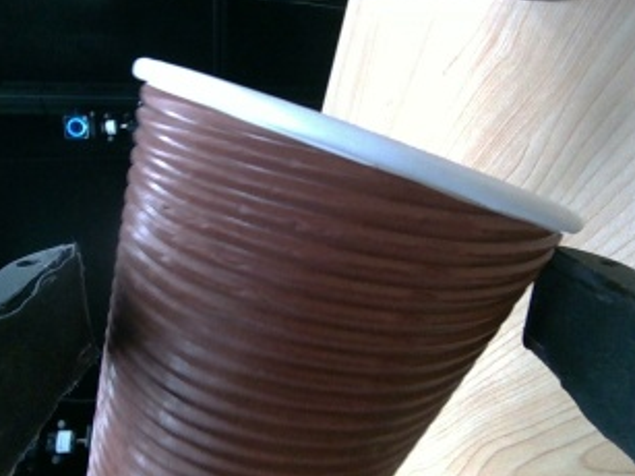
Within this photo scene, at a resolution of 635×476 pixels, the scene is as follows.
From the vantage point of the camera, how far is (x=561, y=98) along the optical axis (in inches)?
7.94

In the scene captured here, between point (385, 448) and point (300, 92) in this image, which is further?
point (300, 92)

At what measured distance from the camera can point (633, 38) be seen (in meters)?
0.169

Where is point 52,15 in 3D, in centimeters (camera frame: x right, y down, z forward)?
(-71.5, -60.3, 113.4)

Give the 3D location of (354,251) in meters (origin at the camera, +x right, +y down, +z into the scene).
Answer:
(0.005, 0.002, 0.064)

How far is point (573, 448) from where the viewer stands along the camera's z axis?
0.648 ft

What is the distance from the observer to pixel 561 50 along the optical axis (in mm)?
201

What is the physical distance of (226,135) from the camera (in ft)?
0.206

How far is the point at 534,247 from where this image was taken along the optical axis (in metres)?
0.076

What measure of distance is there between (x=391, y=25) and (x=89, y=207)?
115.6 centimetres

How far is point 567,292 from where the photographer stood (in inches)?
3.36

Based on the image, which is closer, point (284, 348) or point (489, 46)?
point (284, 348)

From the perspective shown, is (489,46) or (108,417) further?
(489,46)

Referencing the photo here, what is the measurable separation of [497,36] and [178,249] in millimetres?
237

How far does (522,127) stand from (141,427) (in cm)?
21.7

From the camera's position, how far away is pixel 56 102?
1260 millimetres

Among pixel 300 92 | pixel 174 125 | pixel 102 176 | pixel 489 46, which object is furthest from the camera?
pixel 300 92

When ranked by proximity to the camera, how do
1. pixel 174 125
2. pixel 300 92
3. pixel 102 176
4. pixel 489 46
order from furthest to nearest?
pixel 300 92 > pixel 102 176 > pixel 489 46 > pixel 174 125

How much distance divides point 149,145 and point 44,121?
1453 millimetres

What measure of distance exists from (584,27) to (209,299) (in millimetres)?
196

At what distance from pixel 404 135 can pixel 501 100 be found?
0.127 m

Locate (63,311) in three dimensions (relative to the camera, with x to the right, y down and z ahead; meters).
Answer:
(-0.045, 0.013, 0.075)

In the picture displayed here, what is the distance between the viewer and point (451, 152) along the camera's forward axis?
0.293m
